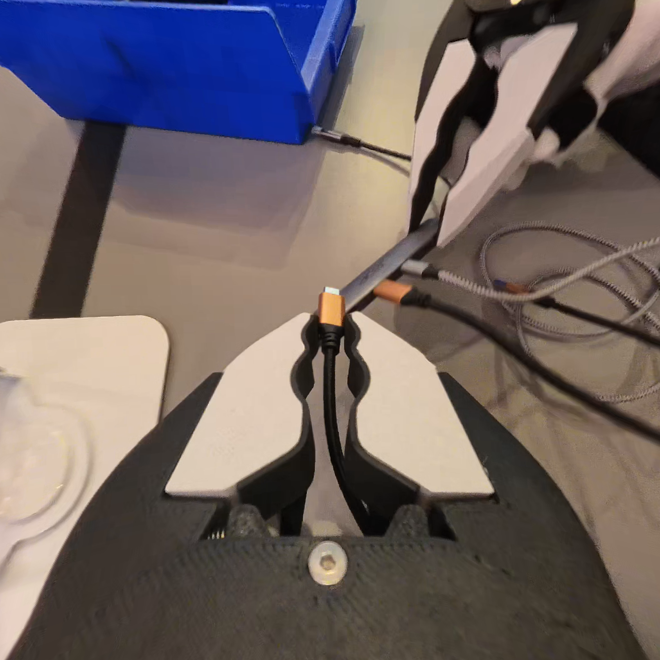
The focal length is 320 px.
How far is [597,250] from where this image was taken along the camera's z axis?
233mm

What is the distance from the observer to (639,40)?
0.506 ft

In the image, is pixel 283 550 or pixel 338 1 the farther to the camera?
pixel 338 1

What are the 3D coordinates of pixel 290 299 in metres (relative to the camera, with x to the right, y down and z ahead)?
(-0.031, -0.023, 0.245)

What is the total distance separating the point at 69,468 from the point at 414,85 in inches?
16.53

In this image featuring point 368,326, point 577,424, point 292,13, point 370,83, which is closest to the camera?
point 368,326

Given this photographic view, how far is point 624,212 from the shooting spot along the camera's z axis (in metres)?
0.241

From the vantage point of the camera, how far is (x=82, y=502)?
0.205m

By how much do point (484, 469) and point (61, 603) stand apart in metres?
0.077

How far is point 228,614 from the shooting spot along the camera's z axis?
0.042 meters

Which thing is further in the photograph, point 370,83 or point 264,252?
point 370,83

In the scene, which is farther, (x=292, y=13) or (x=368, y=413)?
(x=292, y=13)

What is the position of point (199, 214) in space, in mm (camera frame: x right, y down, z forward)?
(-114, -99, 281)

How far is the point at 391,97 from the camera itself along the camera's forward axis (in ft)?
0.995

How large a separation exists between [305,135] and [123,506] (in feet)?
1.020

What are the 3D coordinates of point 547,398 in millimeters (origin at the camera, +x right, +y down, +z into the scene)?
(141, 46, 203)

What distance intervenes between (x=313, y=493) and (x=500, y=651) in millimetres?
174

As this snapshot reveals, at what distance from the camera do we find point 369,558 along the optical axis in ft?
0.156

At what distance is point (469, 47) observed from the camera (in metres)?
0.178

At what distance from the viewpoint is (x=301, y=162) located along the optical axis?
0.289 meters

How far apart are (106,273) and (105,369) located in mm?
86

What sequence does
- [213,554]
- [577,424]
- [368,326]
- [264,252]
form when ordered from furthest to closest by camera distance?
[264,252]
[577,424]
[368,326]
[213,554]

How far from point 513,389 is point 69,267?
0.366m
